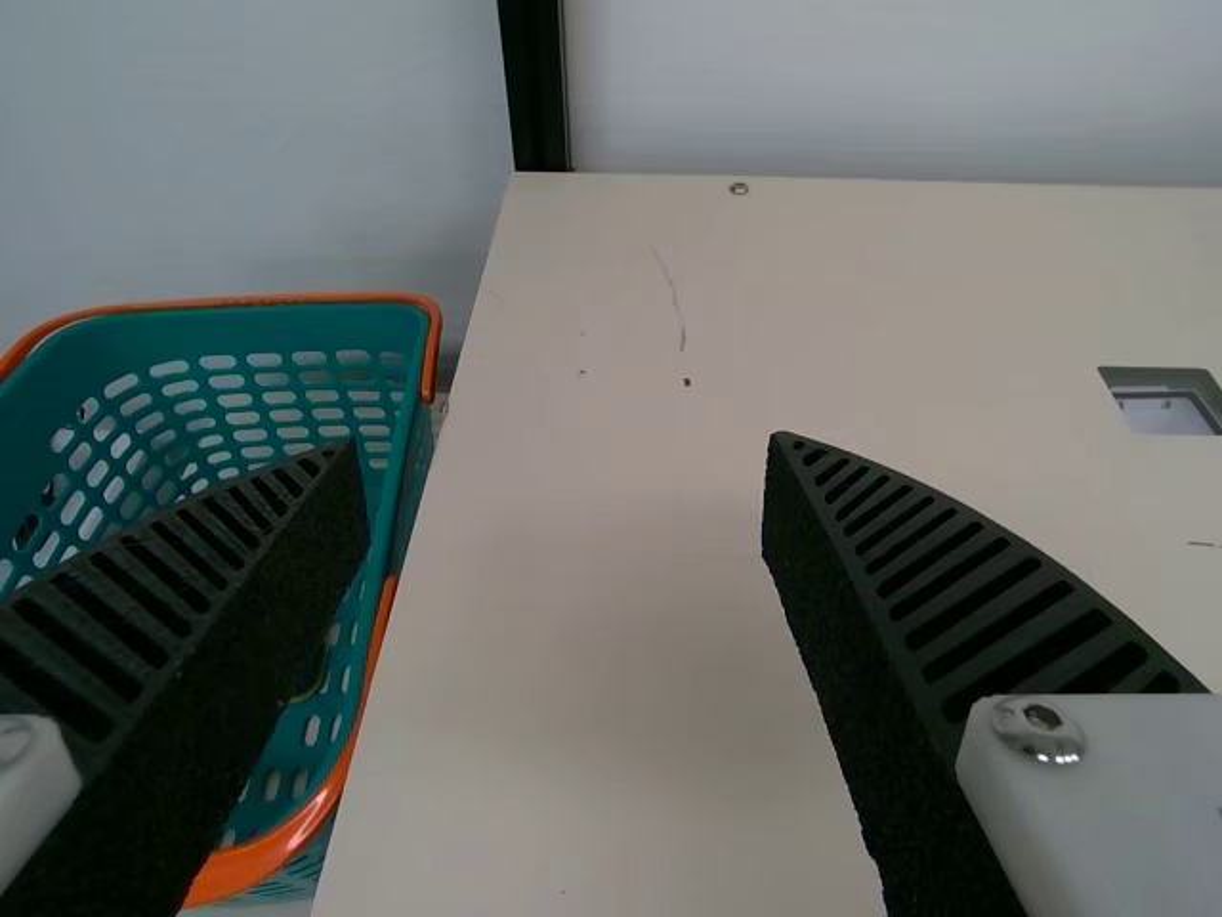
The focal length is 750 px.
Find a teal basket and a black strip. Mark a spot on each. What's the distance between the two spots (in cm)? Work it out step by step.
Teal basket: at (134, 405), depth ≈ 55.0 cm
Black strip: at (531, 81), depth ≈ 50.9 cm
Gap in the image plane ≈ 37.3 cm
Depth gap = 55.0 − 50.9 = 4.1 cm
Total distance = √(gap in the image plane² + depth gap²) = √(37.3² + 4.1²) = 37.5 cm
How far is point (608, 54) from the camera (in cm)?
53.7
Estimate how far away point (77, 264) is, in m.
0.691
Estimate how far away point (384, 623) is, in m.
0.331
